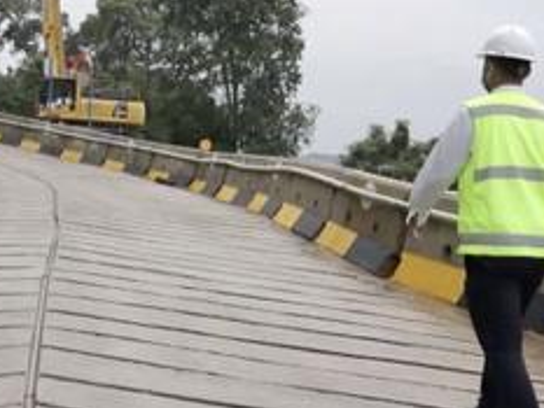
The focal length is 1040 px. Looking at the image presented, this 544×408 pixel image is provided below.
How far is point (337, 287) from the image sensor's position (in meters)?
8.51

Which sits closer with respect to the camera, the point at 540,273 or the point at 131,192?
the point at 540,273

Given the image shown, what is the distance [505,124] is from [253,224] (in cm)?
871

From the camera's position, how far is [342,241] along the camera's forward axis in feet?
35.2

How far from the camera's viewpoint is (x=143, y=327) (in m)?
5.92

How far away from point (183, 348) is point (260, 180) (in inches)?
389

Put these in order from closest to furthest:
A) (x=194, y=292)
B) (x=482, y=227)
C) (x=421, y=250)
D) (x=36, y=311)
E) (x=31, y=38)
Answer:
(x=482, y=227), (x=36, y=311), (x=194, y=292), (x=421, y=250), (x=31, y=38)

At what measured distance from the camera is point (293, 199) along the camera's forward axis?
13194 mm

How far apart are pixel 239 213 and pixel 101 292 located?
7.65 m

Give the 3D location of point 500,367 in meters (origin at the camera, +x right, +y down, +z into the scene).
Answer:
(0.87, 0.63, 4.21)

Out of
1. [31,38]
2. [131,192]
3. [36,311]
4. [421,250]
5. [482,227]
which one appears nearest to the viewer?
[482,227]

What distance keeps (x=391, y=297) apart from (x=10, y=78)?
61160 millimetres

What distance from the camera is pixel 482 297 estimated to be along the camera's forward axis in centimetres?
432

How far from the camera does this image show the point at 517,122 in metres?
4.32

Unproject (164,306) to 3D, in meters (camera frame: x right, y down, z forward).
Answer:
(-0.69, 0.66, 6.67)

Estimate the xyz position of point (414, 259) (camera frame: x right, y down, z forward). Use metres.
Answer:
(1.19, 0.47, 9.15)

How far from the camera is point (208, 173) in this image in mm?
17877

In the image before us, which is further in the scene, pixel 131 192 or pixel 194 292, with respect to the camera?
pixel 131 192

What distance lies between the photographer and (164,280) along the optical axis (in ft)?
25.2

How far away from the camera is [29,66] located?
211ft

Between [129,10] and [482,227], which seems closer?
[482,227]

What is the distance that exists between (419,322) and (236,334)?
5.66 ft

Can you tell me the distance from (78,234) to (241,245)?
5.89 ft
